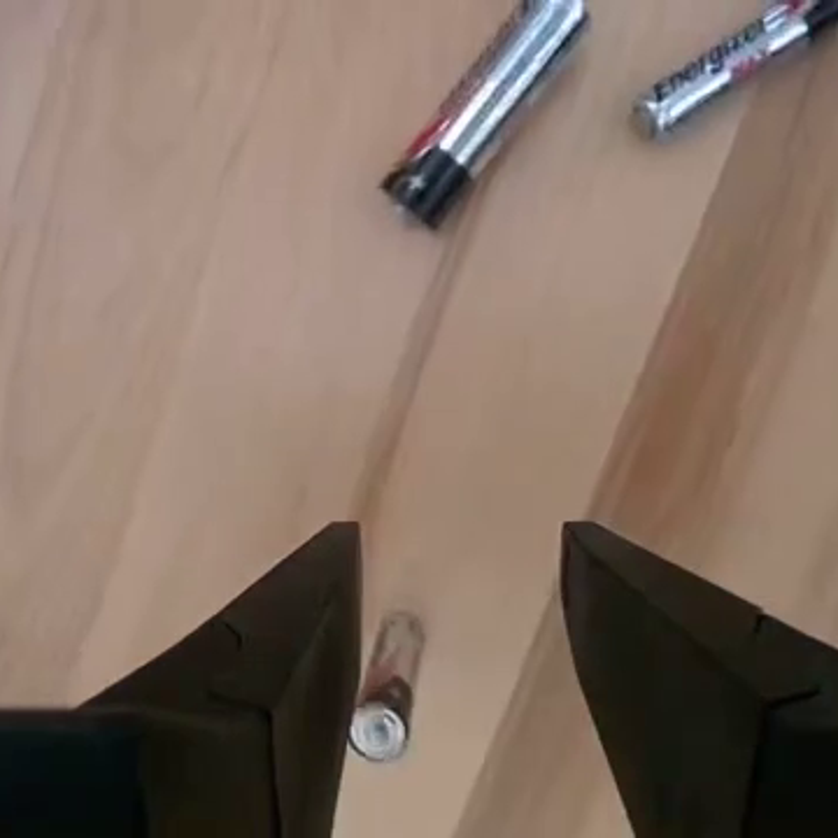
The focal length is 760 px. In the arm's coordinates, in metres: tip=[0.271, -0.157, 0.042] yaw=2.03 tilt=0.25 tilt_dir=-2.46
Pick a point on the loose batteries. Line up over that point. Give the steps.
Loose batteries: at (487, 108)
Where the gripper would land: (453, 494)
Gap right in the image ≈ 0.006 m
Gap up in the image ≈ 0.076 m
Image right, in the arm's axes = (cos(yaw), sin(yaw)) = (cos(2.03), sin(2.03)) = (-0.443, 0.896)
Image up, in the arm's axes = (-sin(yaw), cos(yaw)) = (-0.896, -0.443)
Move = gap right × image right + gap up × image up = 0.006 × (-0.443, 0.896) + 0.076 × (-0.896, -0.443) = (-0.071, -0.028) m
Goal = tip + move = (0.271, -0.157) + (-0.071, -0.028) = (0.200, -0.185) m
Length of the move = √((-0.071)² + (-0.028)²) = 0.076 m
Lined up before moving (within 0.02 m)? 0.076 ≥ 0.02, so no
